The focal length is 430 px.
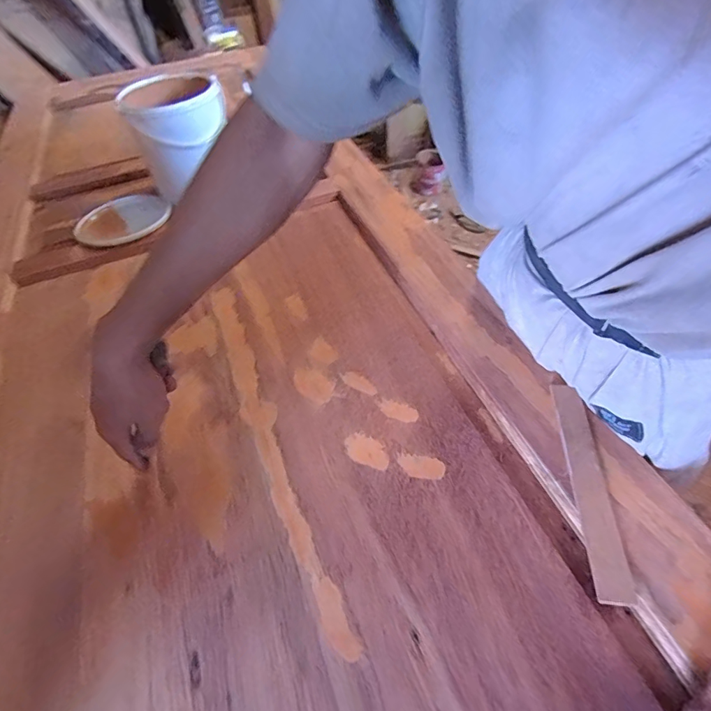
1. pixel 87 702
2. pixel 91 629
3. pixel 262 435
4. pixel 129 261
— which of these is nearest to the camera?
pixel 87 702

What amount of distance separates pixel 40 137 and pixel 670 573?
1596mm

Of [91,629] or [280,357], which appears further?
[280,357]

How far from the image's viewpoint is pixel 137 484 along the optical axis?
485 mm

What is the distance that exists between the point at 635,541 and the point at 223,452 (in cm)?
44.0

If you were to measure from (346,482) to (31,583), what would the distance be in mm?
336

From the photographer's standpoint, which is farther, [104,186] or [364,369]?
[104,186]

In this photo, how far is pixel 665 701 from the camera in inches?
13.24

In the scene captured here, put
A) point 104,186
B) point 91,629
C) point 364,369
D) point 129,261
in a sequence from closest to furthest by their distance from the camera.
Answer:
point 91,629
point 364,369
point 129,261
point 104,186

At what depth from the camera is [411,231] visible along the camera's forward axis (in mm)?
765

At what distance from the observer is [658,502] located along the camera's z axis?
16.92 inches

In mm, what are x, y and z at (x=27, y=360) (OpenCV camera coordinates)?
(-489, 8, 639)

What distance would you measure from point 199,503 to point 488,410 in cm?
35.3

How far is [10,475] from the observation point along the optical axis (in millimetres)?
516

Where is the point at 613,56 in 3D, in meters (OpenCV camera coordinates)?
(0.126, -0.145, 0.209)

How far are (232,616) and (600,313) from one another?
424 mm

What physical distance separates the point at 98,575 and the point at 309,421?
266 mm

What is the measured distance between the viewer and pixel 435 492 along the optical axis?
46.0 centimetres

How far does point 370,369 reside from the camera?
57.5 cm

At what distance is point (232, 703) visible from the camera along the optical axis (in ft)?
1.18

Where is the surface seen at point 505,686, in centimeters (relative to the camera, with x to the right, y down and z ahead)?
(12.3, 27.3, 35.3)

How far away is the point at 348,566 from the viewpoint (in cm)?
42.0

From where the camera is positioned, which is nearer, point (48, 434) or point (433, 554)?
point (433, 554)
